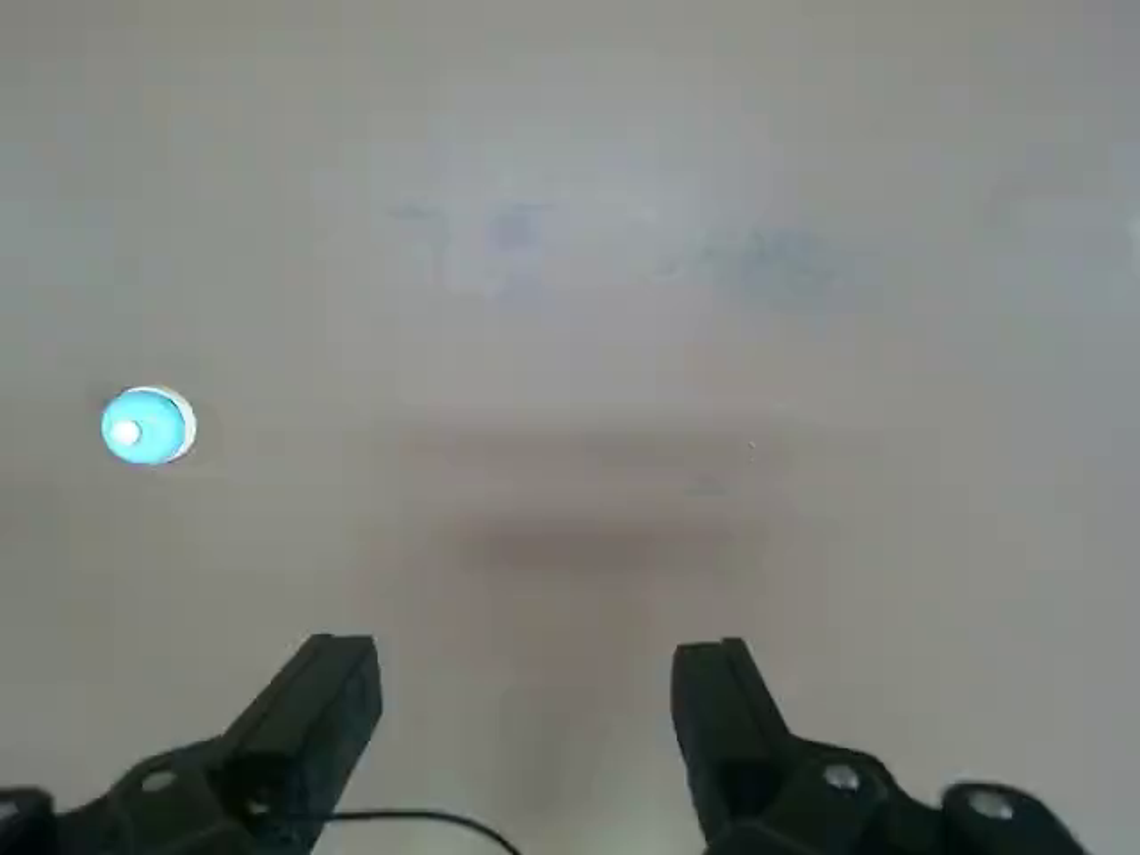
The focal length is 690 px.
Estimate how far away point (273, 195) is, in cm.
53.1
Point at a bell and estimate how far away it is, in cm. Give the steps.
Pixel: (145, 430)
Edge pixels: (148, 387), (148, 464)
Size in pixels = 464 - 387 = 77 px
Actual size ≈ 6.1 cm
Distance from the camera = focal length * actual size / size in pixels = 690 * 6.1 / 77 = 54.7 cm
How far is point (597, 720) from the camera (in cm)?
62.7
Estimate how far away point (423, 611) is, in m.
0.600
